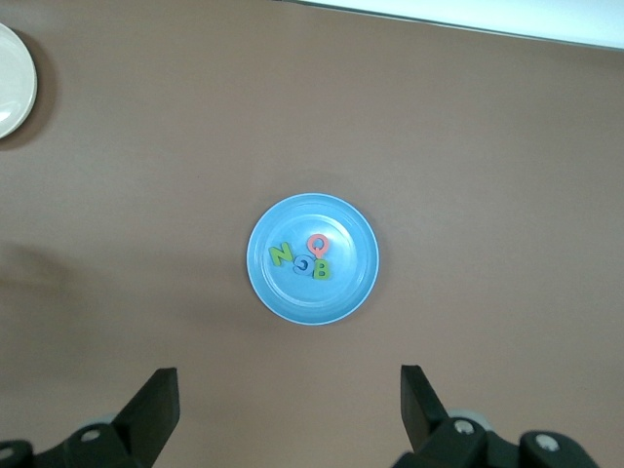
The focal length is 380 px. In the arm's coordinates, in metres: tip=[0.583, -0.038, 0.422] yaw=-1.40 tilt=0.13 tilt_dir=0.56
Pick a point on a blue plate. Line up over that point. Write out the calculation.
Blue plate: at (292, 297)
Going straight down, the gripper lands at: (319, 276)
Offset right in the picture ≈ -0.041 m
Offset up in the picture ≈ -0.032 m
Picture right, in the arm's axes = (cos(yaw), sin(yaw)) = (cos(-1.40), sin(-1.40)) = (0.170, -0.985)
Picture up, in the arm's axes = (-sin(yaw), cos(yaw)) = (0.985, 0.170)
Move = offset right × picture right + offset up × picture up = -0.041 × (0.170, -0.985) + (-0.032) × (0.985, 0.170) = (-0.038, 0.035) m
Target = tip + move = (0.583, -0.038) + (-0.038, 0.035) = (0.545, -0.003) m
Distance to move = √((-0.038)² + 0.035²) = 0.052 m
Lined up to begin with (within 0.02 m)? 0.052 ≥ 0.02, so no
